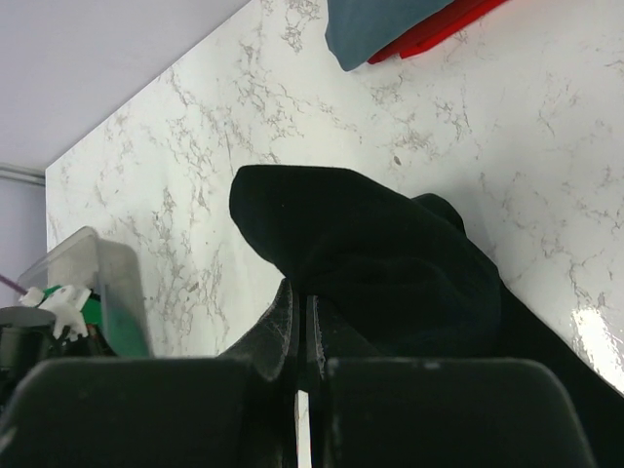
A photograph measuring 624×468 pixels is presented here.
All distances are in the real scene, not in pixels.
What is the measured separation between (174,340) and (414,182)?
433 millimetres

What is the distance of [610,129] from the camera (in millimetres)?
321

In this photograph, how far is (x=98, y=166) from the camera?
0.778 metres

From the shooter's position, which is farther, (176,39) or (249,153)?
(176,39)

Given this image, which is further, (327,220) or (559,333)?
(559,333)

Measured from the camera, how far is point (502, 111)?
0.369 meters

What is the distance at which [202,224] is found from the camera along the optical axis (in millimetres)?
586

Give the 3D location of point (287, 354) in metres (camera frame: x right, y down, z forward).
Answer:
(-0.005, 0.024, 0.078)

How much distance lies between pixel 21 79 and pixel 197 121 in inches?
12.59

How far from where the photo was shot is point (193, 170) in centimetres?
61.2

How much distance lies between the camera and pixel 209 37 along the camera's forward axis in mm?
627

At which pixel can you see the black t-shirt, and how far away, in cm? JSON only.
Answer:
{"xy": [380, 263], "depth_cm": 16.9}

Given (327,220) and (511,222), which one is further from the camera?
(511,222)

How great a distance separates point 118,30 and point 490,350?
26.46 inches

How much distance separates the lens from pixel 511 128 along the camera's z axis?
36.3 cm

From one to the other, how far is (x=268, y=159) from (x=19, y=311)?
0.333 metres

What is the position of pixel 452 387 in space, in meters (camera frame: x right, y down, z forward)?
(0.012, 0.013, 0.033)

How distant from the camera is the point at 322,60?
49.6 cm
